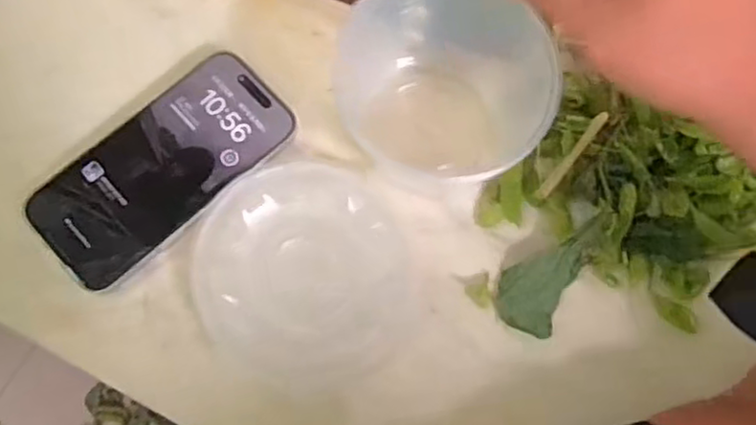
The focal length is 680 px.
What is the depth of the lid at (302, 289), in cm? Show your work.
Edges: (304, 162), (304, 389)
Physical size parallel to the image plane: about 12.1 cm
Size in the image = 389 - 162 = 227 px
Distance from the camera = focal length * physical size / size in the image = 680 * 12.1 / 227 = 36.2 cm
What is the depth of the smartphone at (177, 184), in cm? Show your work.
Edges: (53, 253), (266, 84)
Physical size parallel to the image plane: about 15.1 cm
Size in the image = sqrt((266 - 53)^2 + (253 - 84)^2) = 272 px
Distance from the camera = focal length * physical size / size in the image = 680 * 15.1 / 272 = 37.8 cm
